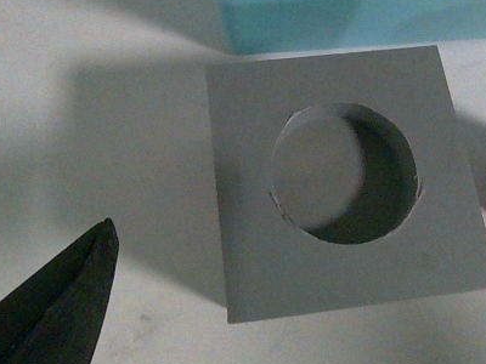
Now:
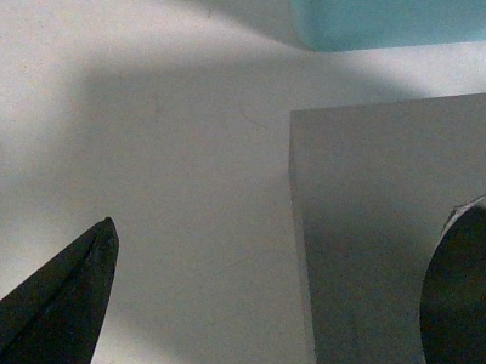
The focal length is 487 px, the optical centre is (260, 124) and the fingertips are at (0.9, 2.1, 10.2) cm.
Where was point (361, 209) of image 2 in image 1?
[242, 122]
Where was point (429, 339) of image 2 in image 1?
[280, 191]
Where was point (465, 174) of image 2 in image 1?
[298, 99]
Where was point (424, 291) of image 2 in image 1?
[275, 165]
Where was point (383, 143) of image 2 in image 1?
[255, 84]
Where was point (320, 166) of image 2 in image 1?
[220, 99]
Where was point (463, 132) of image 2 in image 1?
[299, 77]
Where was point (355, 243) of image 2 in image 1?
[238, 141]
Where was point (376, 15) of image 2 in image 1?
[268, 24]
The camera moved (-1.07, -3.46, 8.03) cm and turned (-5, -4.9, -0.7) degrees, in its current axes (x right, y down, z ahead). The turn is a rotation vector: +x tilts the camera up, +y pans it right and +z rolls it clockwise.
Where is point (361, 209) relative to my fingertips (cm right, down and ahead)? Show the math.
Match in image 1: (242, 122)
Lens distortion: small
Without the rotation = (242, 122) rotated by (5, 4.9, 0.7) degrees = (284, 79)
Shift in y = 79 - 209 = -130 px
Pixels from centre = 79 - 124 = -45 px
Depth = (focal length * move down - pixels from centre * move ahead) / shift = (487 * (-3.46) - (-45) * 8.03) / (-130) = (-1685.02 - (-361.35)) / (-130) = -1323.67 / (-130) = 10.2 cm
Right of the camera = (x - centre x) * depth / focal length = (361 - 260) * 10.2 / 487 = 2.1 cm
Down from the camera = (y - centre y) * depth / focal length = (209 - 124) * 10.2 / 487 = 1.8 cm
Offset = (right, down, depth) - fingertips = (2.1, 1.8, 10.2) - (0.9, 2.1, 10.2) = (1.2, -0.3, 0.0) cm
Between the fingers? yes
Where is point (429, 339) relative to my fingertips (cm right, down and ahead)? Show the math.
Match in image 1: (280, 191)
Lens distortion: small
Without the rotation = (280, 191) rotated by (5, 4.9, 0.7) degrees = (321, 149)
Shift in y = 149 - 339 = -190 px
Pixels from centre = 149 - 124 = 25 px
Depth = (focal length * move down - pixels from centre * move ahead) / shift = (487 * (-3.46) - 25 * 8.03) / (-190) = (-1685.02 - 200.75) / (-190) = -1885.77 / (-190) = 9.9 cm
Right of the camera = (x - centre x) * depth / focal length = (429 - 260) * 9.9 / 487 = 3.4 cm
Down from the camera = (y - centre y) * depth / focal length = (339 - 124) * 9.9 / 487 = 4.4 cm
Offset = (right, down, depth) - fingertips = (3.4, 4.4, 9.9) - (0.9, 2.1, 10.2) = (2.5, 2.3, -0.3) cm
Between the fingers? no
